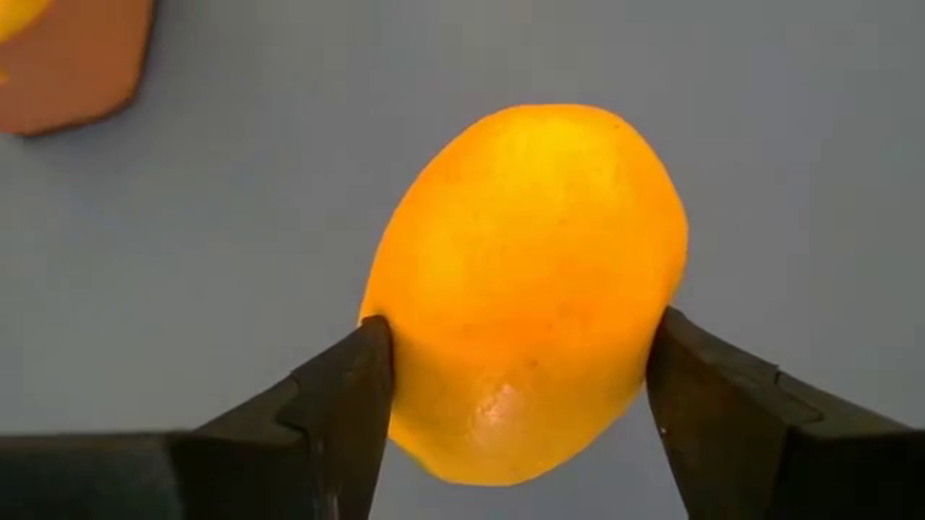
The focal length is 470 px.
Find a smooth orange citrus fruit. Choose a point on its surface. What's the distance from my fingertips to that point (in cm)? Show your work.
Where the fingertips would meet: at (506, 338), depth ≈ 10.9 cm
Smooth orange citrus fruit: at (525, 276), depth ≈ 9.0 cm
Ahead = object depth - fingertip depth = 9.0 - 10.9 = -1.9 cm
Right of the fingertips ≈ 0.2 cm
Down from the fingertips ≈ -1.5 cm
Total distance = sqrt(ahead^2 + right^2 + down^2) = sqrt((-1.9)^2 + 0.2^2 + (-1.5)^2) = 2.4 cm
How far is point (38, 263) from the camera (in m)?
0.315
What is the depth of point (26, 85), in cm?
30.1
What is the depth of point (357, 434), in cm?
7.9
